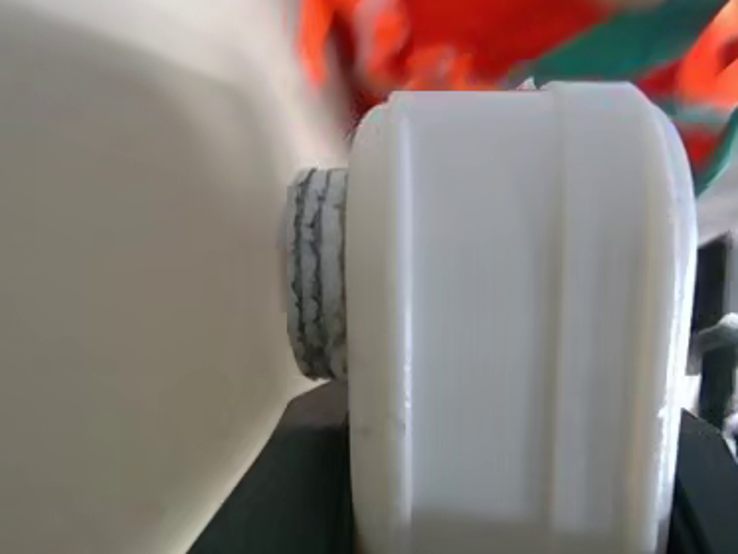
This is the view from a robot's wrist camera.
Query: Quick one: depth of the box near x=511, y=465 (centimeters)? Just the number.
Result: 5.8
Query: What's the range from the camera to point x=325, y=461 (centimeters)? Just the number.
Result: 7.0
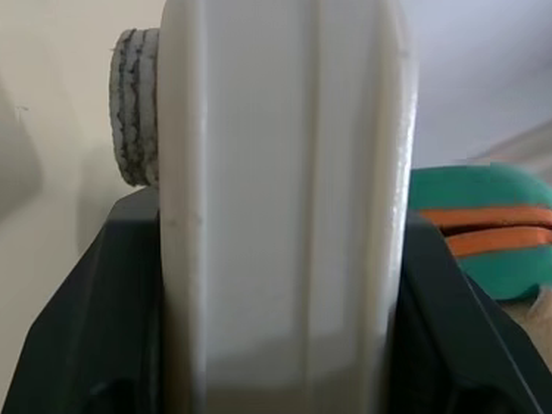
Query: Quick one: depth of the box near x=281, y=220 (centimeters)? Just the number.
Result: 6.3
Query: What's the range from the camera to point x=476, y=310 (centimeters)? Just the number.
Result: 6.6
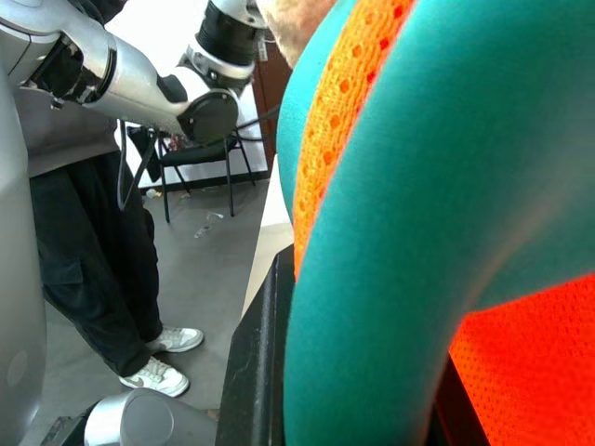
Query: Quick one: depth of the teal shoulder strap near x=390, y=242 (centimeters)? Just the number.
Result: 4.8
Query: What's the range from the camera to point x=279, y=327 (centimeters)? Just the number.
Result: 6.5
